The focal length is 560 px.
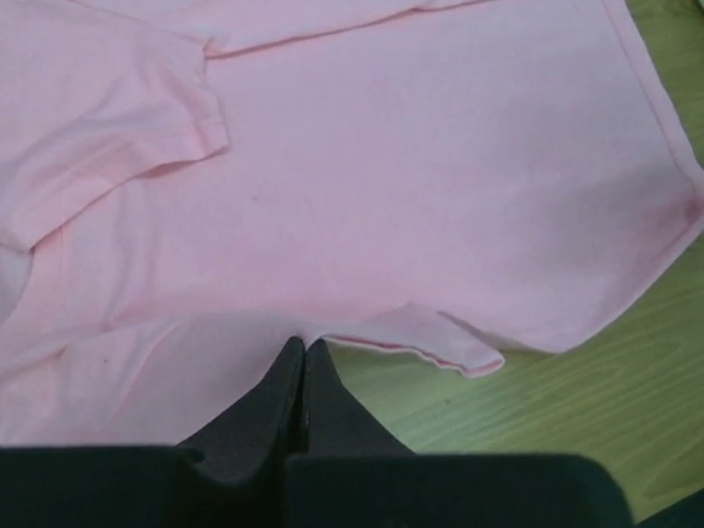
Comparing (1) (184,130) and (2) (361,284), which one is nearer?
(1) (184,130)

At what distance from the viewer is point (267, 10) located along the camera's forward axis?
1.324ft

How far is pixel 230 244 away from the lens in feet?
1.195

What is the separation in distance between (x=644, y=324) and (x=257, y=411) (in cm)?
45.1

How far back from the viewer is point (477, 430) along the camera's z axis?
0.397 m

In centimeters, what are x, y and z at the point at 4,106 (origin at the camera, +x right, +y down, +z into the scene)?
(-21.1, -9.6, 33.1)

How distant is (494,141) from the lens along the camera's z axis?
1.475ft

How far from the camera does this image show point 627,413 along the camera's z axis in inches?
17.35

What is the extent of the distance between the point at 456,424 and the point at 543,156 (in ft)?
0.747

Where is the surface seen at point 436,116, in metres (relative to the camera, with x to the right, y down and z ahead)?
(0.064, -0.113, 0.435)

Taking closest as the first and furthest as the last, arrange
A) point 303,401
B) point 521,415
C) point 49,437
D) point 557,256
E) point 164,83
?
point 303,401 < point 49,437 < point 164,83 < point 521,415 < point 557,256

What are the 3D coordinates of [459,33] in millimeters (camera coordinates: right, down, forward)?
(86, -186, 458)

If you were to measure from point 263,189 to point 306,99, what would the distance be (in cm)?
7.6

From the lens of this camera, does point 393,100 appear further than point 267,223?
Yes

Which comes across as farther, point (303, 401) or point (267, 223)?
point (267, 223)

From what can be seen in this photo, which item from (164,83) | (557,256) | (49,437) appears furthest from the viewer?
(557,256)

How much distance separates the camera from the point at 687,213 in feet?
1.641

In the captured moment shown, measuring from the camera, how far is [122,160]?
1.132 feet

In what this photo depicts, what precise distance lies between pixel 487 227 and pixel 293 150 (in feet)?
0.520

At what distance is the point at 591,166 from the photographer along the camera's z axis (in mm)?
477

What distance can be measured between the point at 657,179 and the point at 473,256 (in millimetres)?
202

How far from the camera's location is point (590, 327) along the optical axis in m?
0.445

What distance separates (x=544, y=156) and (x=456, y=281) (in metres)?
0.138
